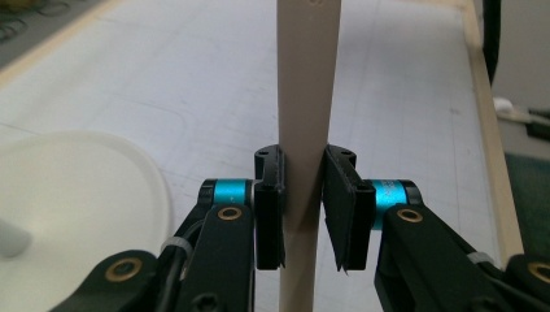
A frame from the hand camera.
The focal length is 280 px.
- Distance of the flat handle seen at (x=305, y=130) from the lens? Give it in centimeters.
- 9 cm, roughly.
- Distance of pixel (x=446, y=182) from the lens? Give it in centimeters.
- 25 cm, roughly.
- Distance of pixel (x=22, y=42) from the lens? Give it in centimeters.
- 146 cm, roughly.
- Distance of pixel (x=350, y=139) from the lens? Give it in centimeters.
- 28 cm, roughly.
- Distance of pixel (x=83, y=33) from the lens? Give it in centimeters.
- 39 cm, roughly.
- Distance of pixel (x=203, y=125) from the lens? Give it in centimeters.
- 28 cm, roughly.
